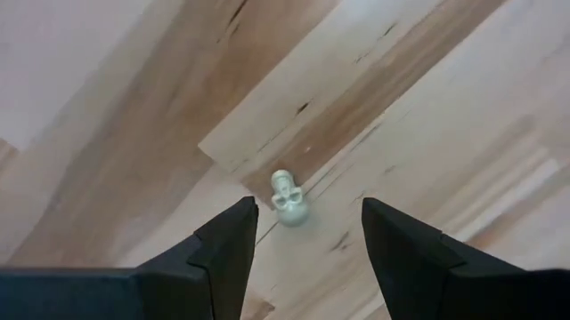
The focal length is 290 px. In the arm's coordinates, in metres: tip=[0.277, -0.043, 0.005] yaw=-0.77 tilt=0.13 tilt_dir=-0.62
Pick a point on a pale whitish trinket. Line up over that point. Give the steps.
Pale whitish trinket: at (288, 199)
Going straight down, the gripper lands at: (305, 193)
Offset right in the picture ≈ -0.007 m
Offset up in the picture ≈ -0.001 m
Picture right, in the arm's axes = (cos(yaw), sin(yaw)) = (cos(-0.77), sin(-0.77)) = (0.718, -0.696)
Picture up, in the arm's axes = (-sin(yaw), cos(yaw)) = (0.696, 0.718)
Move = offset right × picture right + offset up × picture up = -0.007 × (0.718, -0.696) + (-0.001) × (0.696, 0.718) = (-0.006, 0.004) m
Goal = tip + move = (0.277, -0.043) + (-0.006, 0.004) = (0.271, -0.039) m
Length of the move = √((-0.006)² + 0.004²) = 0.007 m
Lined up before the move (within 0.02 m)? 0.007 < 0.02, so yes
